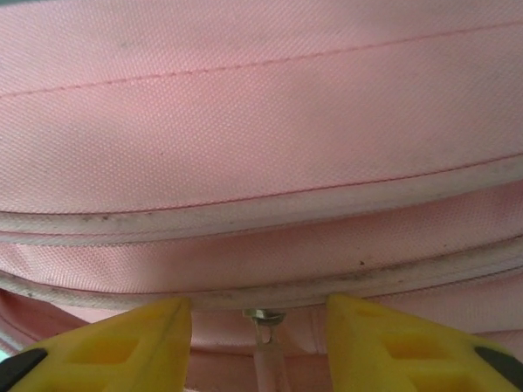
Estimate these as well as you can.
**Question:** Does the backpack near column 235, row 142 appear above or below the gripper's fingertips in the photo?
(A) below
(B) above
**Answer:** B

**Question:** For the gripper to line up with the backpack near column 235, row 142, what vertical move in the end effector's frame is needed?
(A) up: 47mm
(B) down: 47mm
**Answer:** A

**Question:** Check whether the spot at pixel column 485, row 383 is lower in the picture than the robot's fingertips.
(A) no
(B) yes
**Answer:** B

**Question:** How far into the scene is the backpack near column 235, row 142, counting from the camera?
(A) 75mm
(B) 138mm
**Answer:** A

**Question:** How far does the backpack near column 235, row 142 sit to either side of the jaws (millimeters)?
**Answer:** left: 5mm

